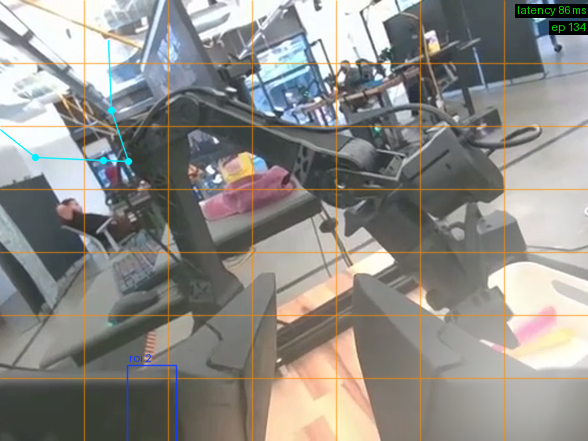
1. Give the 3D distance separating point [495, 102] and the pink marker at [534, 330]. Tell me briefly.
Best guess: 558 centimetres.
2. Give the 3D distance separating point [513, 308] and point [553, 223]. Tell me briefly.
~212 centimetres
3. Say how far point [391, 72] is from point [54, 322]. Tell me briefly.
It comes to 459 centimetres.
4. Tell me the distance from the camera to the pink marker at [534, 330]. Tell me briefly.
Its depth is about 46 centimetres.
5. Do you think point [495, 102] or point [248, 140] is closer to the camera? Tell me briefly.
Pretty sure it's point [248, 140].
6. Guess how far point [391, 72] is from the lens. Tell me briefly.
I'd say 470 centimetres.
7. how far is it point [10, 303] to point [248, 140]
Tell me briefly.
Around 545 centimetres, point to point.
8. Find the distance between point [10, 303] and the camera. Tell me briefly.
459 centimetres.
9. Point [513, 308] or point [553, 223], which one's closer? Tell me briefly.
Point [513, 308] is closer to the camera.
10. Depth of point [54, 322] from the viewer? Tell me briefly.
The camera is 391 centimetres from point [54, 322].
